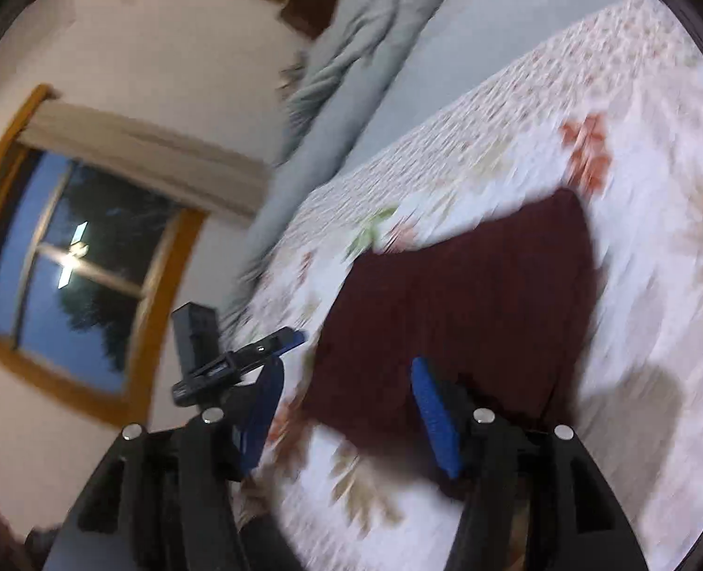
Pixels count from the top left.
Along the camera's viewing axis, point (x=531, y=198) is 0.20 m out.
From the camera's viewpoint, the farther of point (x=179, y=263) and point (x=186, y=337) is point (x=179, y=263).
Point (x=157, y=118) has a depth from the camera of 1.21 m.
